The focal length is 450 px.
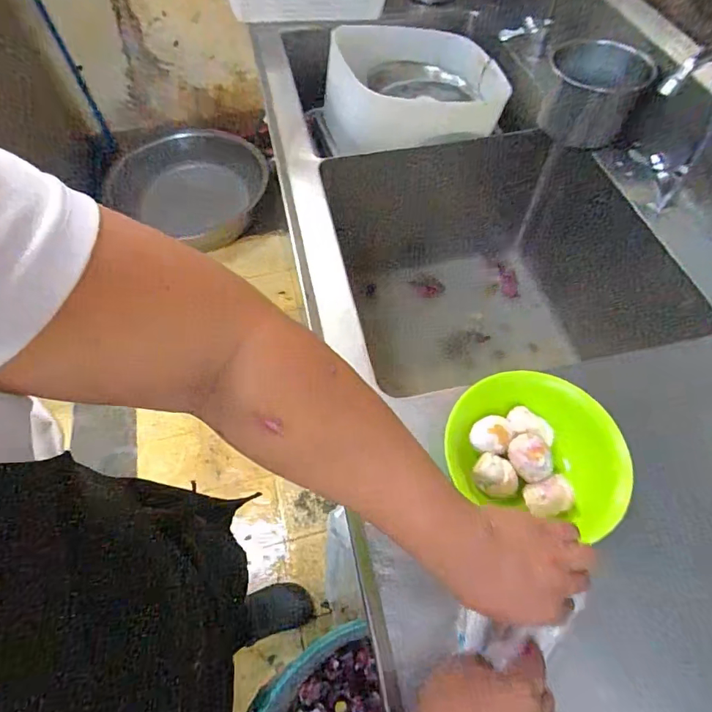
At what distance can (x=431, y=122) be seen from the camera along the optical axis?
1.059 m

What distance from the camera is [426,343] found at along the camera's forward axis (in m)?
1.126

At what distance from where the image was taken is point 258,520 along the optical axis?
128.1 centimetres

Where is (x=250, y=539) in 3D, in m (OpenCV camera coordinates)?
(-0.292, 0.510, 1.254)

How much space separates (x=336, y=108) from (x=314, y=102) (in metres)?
0.055

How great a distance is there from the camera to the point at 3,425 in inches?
8.08

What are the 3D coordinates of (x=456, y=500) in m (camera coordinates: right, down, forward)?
(0.079, 0.113, 0.351)

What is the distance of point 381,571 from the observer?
18.61 inches

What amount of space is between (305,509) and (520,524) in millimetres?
1006

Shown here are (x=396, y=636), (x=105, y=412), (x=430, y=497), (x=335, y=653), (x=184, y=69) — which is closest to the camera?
(x=430, y=497)

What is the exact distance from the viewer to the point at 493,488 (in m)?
0.480

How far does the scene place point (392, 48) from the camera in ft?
3.564

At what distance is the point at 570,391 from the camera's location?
50.6 cm

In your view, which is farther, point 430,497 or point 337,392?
point 430,497

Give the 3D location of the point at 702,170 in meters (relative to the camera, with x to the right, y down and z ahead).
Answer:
(0.559, -0.299, 0.727)

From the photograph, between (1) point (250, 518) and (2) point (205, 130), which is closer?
(1) point (250, 518)

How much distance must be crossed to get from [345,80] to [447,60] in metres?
0.261

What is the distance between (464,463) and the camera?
50.2cm

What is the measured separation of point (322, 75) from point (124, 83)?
1.313 m

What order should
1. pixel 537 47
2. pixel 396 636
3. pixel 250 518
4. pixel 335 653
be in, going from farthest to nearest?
pixel 250 518, pixel 537 47, pixel 335 653, pixel 396 636

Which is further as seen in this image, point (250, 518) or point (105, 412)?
point (105, 412)

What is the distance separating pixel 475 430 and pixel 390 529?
0.203m

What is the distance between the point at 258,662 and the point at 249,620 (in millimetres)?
97
